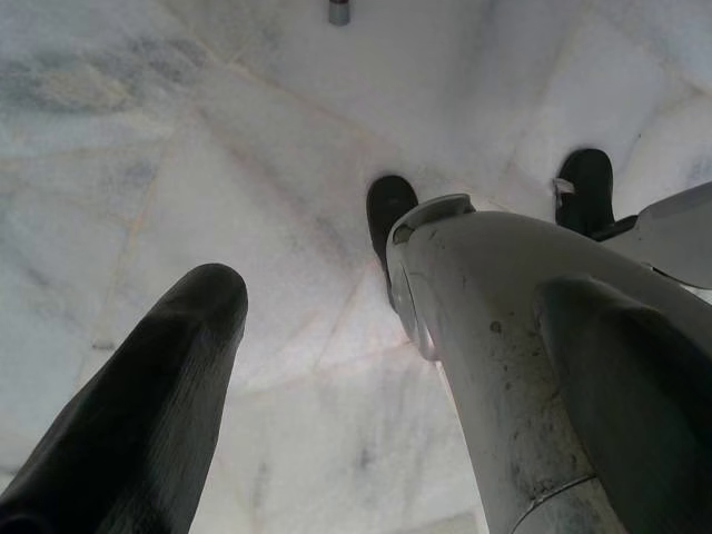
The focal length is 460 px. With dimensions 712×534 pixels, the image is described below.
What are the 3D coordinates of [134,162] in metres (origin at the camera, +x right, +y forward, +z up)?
(-0.285, 0.571, 0.130)

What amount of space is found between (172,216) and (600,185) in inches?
21.43

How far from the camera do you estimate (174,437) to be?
6.3 centimetres

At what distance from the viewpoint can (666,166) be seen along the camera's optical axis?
0.587 m

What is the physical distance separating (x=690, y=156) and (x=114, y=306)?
0.787m

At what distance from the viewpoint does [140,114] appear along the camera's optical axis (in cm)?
56.1

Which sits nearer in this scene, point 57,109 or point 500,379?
point 500,379

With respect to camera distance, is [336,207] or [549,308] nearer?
[549,308]

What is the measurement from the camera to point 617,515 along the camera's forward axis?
0.075 m

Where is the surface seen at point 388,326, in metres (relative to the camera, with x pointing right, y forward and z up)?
(0.040, 0.625, -0.083)

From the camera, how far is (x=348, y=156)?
57.3cm

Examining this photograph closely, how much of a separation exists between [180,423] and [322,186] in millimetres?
530

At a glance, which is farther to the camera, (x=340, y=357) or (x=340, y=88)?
(x=340, y=357)

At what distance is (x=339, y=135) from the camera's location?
22.32 inches

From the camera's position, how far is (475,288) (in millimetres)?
154

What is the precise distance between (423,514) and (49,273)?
639 mm

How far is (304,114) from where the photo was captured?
561mm

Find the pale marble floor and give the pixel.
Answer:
(168, 145)
